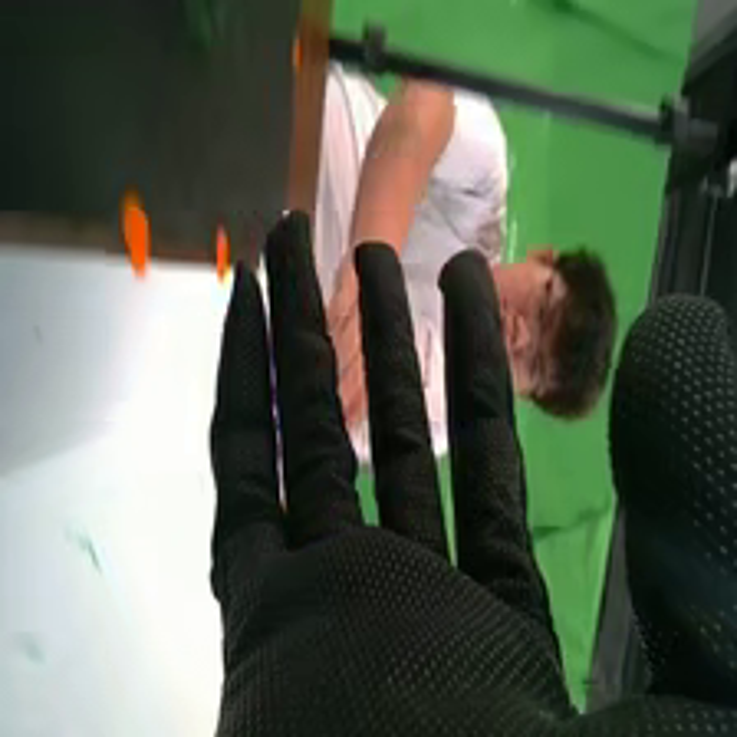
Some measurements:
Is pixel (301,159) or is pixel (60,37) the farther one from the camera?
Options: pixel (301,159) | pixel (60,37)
pixel (301,159)
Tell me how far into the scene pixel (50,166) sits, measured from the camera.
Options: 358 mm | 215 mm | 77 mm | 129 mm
129 mm
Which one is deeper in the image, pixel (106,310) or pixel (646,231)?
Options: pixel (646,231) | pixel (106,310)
pixel (646,231)
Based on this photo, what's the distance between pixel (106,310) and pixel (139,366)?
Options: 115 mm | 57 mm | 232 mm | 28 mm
28 mm
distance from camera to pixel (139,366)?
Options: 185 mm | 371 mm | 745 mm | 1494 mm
185 mm
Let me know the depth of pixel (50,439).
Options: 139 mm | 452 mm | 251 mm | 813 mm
139 mm
